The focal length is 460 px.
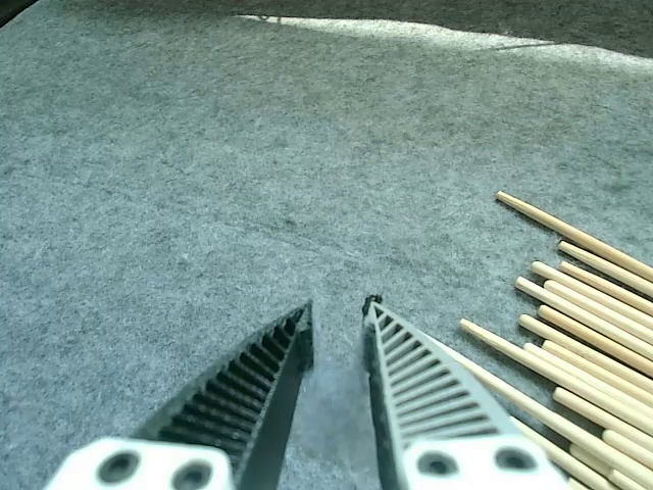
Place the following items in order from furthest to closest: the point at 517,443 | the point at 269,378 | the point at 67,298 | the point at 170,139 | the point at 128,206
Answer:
1. the point at 170,139
2. the point at 128,206
3. the point at 67,298
4. the point at 269,378
5. the point at 517,443

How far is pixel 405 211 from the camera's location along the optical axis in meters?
0.25

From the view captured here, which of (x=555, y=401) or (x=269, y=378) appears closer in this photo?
(x=269, y=378)

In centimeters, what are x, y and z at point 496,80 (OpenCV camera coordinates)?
(11.2, -10.9, 30.5)

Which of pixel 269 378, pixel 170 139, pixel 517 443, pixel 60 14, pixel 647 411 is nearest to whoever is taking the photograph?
pixel 517 443

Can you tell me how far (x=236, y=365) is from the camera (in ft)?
0.34

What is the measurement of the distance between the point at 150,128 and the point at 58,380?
0.17m

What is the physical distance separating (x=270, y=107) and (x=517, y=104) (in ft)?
0.52

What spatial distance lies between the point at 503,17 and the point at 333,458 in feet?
1.07

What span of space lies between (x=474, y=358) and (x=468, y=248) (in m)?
0.06

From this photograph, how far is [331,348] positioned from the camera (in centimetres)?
21.0

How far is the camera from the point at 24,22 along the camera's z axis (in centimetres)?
41.8

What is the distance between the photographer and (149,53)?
0.37m

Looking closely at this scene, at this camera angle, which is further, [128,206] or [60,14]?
[60,14]

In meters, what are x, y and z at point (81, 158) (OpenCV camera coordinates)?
(-0.160, -0.057, 0.303)

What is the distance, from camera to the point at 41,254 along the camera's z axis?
258mm

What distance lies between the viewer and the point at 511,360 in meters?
0.20

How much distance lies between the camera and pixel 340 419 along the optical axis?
0.631 feet

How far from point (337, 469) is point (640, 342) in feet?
0.45

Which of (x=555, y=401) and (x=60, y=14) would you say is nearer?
(x=555, y=401)

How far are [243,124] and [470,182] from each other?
15.2cm

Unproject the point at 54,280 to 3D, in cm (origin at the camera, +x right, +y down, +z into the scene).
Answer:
(-14.6, 1.9, 24.8)

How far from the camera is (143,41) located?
378mm
